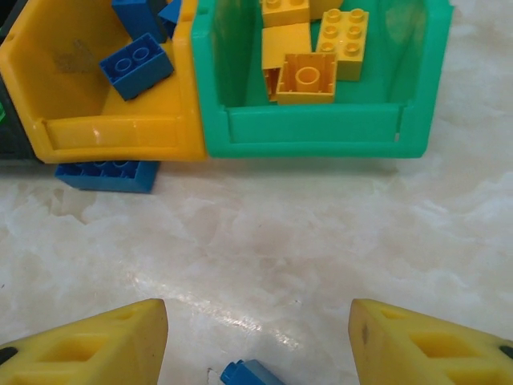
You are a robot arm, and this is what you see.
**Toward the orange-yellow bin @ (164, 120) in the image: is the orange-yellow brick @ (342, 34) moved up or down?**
down

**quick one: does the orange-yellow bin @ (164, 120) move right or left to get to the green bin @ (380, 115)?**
right

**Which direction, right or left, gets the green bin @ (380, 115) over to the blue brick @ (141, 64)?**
left

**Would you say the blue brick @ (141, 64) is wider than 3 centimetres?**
yes

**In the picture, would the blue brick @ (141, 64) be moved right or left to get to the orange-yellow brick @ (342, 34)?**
right

